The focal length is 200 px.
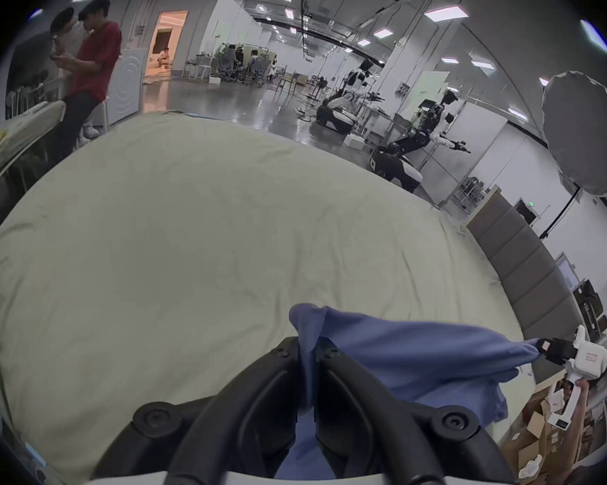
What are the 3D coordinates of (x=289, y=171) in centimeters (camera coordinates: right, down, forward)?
(-4.4, -21.7, 59.9)

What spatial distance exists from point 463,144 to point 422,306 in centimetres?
270.6

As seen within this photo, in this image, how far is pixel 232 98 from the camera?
3.189 m

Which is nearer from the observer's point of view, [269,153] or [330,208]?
[330,208]

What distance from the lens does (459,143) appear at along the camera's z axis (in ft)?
6.169

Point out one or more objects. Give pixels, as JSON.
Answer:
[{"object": "blue shirt", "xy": [403, 358]}]

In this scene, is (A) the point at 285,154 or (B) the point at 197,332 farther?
(A) the point at 285,154

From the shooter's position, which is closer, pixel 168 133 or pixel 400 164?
pixel 168 133

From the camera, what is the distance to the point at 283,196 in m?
0.488

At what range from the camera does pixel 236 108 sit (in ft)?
8.884

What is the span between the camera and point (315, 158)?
2.503 ft

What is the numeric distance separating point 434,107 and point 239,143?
8.131ft

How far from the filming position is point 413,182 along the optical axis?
235.4 cm

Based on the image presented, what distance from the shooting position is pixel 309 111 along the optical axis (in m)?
3.926

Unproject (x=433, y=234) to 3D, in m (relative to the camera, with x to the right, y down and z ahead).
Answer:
(0.529, -0.037, 0.723)

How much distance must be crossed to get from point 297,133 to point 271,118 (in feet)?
2.062

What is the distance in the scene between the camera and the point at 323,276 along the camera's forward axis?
0.359m

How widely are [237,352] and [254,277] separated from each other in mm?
120
